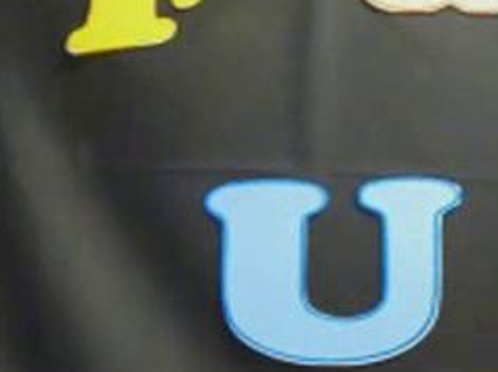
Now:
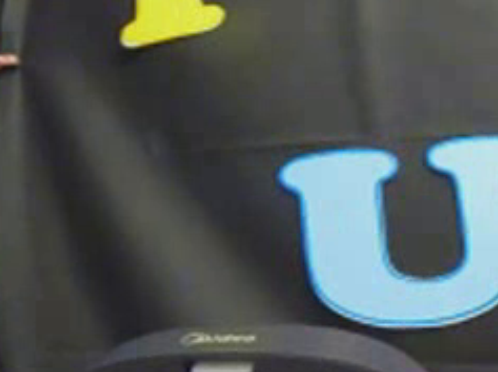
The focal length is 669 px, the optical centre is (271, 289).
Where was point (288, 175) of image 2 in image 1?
[215, 201]
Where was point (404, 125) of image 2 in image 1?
[339, 159]
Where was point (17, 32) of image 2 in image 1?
out of view
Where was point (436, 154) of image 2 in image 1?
[368, 192]
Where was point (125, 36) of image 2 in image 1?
[71, 42]
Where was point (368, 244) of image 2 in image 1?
[287, 278]
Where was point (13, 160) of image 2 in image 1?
out of view
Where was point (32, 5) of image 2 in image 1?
out of view
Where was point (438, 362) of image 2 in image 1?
out of view
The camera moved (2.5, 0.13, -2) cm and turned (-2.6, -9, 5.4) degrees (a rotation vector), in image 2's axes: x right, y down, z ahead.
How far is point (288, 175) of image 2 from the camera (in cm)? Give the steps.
Same point in image 1: (215, 201)
Lens distortion: too large to triangulate
Depth: about 90.5 cm
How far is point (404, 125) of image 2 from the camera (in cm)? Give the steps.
Same point in image 1: (339, 159)
Lens distortion: too large to triangulate
Depth: about 84.4 cm
